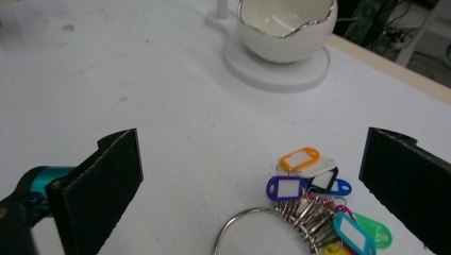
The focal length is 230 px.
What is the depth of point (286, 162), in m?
0.250
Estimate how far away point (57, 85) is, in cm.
32.1
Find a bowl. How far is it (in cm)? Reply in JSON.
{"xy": [285, 27], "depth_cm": 36.1}
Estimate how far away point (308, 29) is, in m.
0.274
